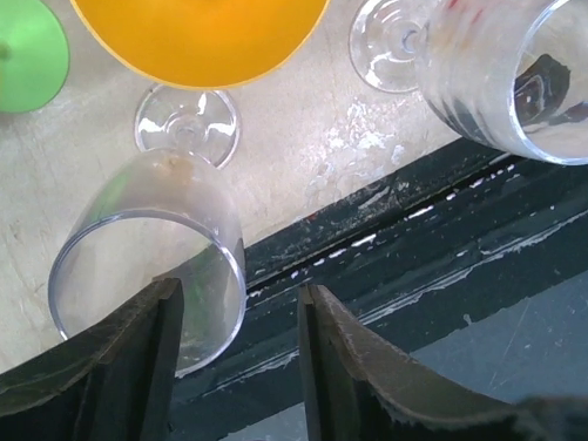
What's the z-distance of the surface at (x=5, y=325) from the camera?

The camera is 364 millimeters from the surface at (x=5, y=325).

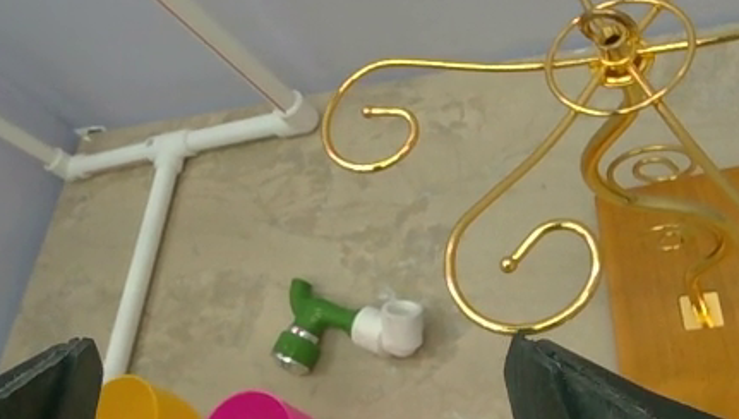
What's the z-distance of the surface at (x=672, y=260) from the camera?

The camera is 562 millimeters from the surface at (x=672, y=260).

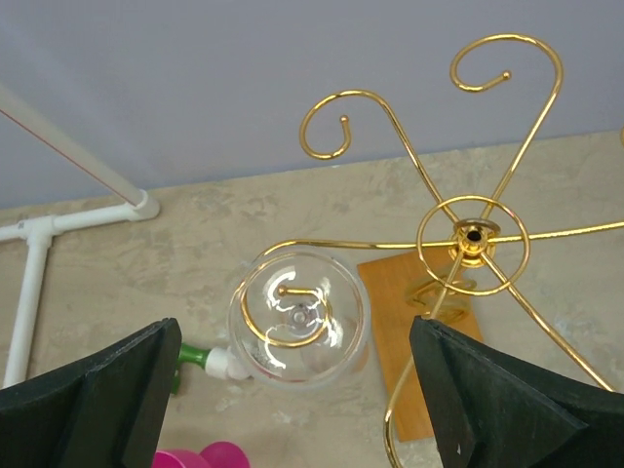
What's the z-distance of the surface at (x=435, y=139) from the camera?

The camera is 590 millimeters from the surface at (x=435, y=139).

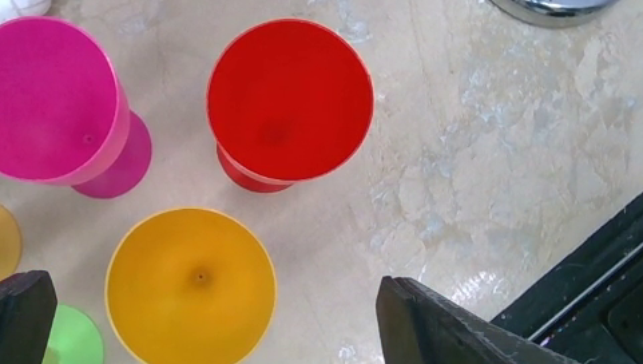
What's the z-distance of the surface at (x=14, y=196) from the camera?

The camera is 415 millimeters from the surface at (x=14, y=196).

